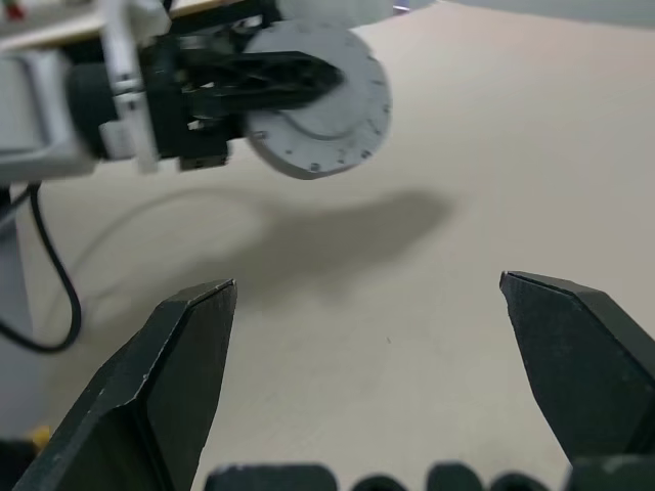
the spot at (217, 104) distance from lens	18.7 centimeters
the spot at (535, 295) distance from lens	8.7 centimeters
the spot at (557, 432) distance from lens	8.0 centimeters
